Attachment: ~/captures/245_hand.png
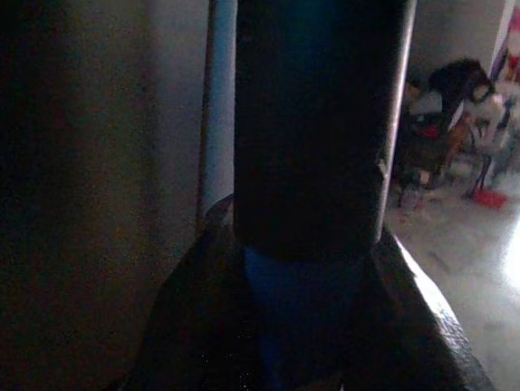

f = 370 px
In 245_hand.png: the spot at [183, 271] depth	63 mm
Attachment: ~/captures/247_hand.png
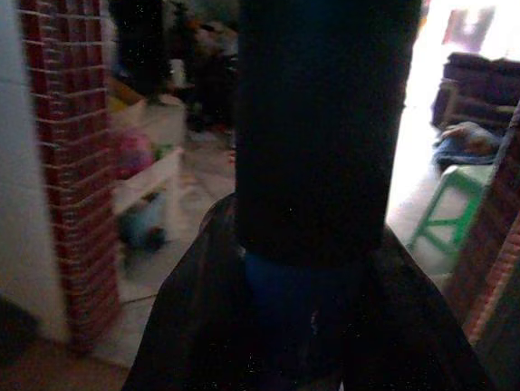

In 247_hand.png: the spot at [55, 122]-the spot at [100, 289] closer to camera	the spot at [55, 122]
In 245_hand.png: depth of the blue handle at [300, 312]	63 mm
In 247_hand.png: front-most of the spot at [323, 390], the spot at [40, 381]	the spot at [323, 390]
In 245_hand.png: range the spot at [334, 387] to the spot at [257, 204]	41 mm
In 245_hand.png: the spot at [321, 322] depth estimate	64 mm
